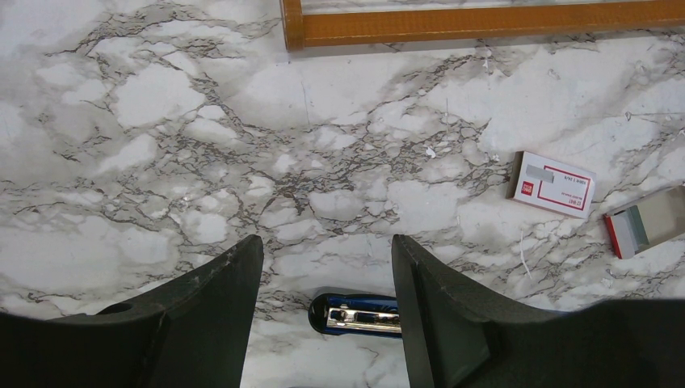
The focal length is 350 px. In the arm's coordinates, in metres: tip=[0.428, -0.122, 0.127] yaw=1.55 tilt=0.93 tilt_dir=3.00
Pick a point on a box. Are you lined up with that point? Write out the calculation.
Box: at (550, 185)
Spot straight below the gripper: (310, 231)
Error right in the picture ≈ 0.188 m
Error up in the picture ≈ 0.035 m
Picture right, in the arm's axes = (cos(yaw), sin(yaw)) = (cos(1.55), sin(1.55)) = (0.021, 1.000)
Picture up, in the arm's axes = (-sin(yaw), cos(yaw)) = (-1.000, 0.021)
Move = error right · picture right + error up · picture up = 0.188 · (0.021, 1.000) + 0.035 · (-1.000, 0.021) = (-0.031, 0.189) m
New position = tip + move = (0.428, -0.122) + (-0.031, 0.189) = (0.397, 0.067) m
Distance to move = √((-0.031)² + 0.189²) = 0.192 m
Lined up (within 0.02 m)? 0.192 ≥ 0.02, so no
